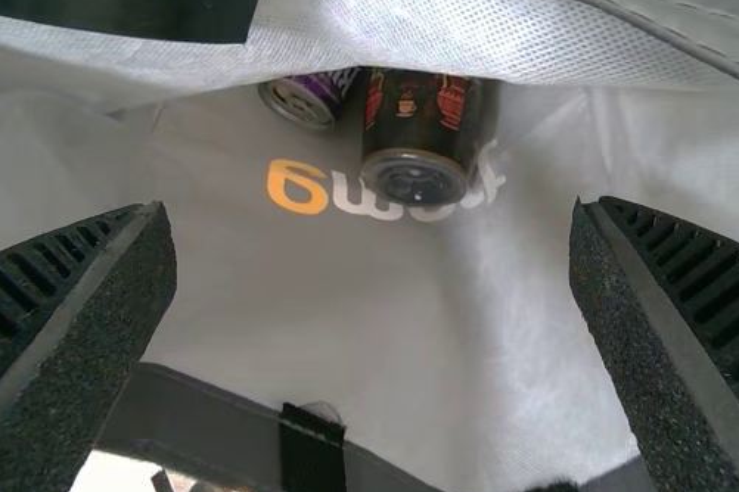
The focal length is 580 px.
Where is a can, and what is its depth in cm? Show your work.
Location: (421, 117)
Edges: (364, 133), (477, 144)
Size in the image = sqrt((477 - 364)^2 + (144 - 133)^2) = 114 px
Physical size: about 6.3 cm
Depth = focal length * physical size / size in the image = 580 * 6.3 / 114 = 32.1 cm
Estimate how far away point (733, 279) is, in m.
0.083
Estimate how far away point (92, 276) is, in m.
0.087
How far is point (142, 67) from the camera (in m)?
0.149
